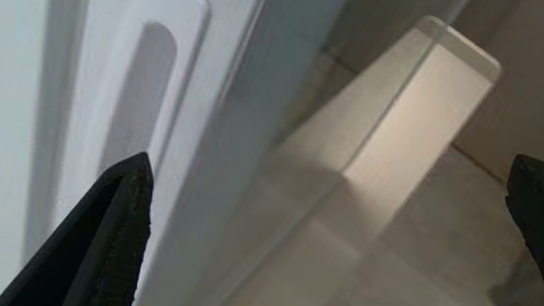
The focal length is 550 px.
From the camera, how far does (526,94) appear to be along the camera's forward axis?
6.473 feet

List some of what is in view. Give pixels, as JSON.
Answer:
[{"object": "recessed handle", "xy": [142, 78]}]

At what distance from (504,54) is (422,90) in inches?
51.53

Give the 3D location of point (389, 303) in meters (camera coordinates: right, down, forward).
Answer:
(0.371, 0.474, 1.695)

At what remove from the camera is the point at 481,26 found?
76.77 inches

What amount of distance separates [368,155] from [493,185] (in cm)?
184.1

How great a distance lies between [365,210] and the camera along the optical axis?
574 mm

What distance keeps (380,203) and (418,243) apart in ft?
4.629

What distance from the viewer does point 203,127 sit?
14.7cm

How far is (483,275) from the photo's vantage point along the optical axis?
1.957 meters

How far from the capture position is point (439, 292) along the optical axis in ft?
5.941

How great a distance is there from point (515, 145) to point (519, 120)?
100mm

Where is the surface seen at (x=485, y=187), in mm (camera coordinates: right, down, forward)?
(887, 145, 2264)

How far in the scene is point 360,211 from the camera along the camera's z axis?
0.572 meters

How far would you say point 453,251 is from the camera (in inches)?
77.55

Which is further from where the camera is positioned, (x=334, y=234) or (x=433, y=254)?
(x=433, y=254)
